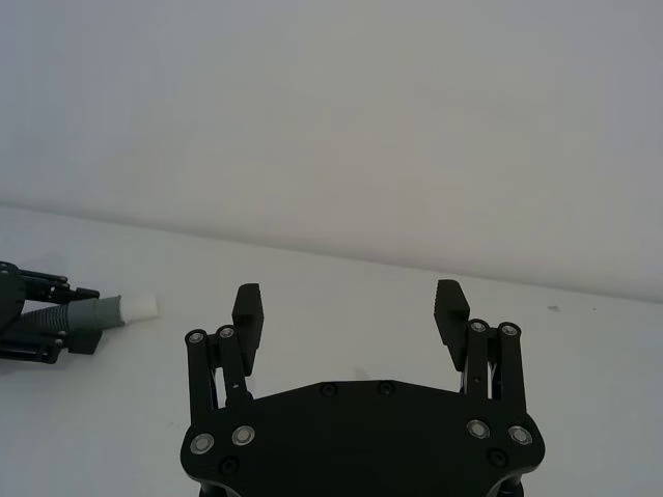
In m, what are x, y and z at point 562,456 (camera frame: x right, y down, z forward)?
(0.152, 0.137, 0.265)

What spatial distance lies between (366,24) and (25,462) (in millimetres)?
394

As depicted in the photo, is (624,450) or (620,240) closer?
(624,450)

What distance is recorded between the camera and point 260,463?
0.096m

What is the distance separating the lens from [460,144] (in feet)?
1.228

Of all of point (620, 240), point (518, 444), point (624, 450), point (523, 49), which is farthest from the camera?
point (620, 240)

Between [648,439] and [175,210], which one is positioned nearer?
[648,439]

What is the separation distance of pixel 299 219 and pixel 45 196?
33.1 cm

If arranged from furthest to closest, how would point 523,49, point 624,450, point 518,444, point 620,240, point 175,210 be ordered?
point 175,210
point 620,240
point 523,49
point 624,450
point 518,444

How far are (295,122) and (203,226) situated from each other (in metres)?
0.177

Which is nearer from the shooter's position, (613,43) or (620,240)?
(613,43)

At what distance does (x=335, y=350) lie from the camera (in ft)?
1.094

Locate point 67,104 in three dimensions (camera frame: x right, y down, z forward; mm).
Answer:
(-282, -154, 432)

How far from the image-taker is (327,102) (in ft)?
1.235

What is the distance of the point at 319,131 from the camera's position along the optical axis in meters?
0.393

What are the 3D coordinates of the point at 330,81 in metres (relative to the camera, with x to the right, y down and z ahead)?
(-0.001, -0.151, 0.366)

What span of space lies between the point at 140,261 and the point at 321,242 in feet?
0.632

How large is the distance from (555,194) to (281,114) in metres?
0.272

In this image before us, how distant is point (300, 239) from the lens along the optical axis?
0.465 m

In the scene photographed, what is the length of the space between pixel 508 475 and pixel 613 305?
384mm

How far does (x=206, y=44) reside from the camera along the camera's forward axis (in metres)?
0.370

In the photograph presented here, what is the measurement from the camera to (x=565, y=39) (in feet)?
1.042

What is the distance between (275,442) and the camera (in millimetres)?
101
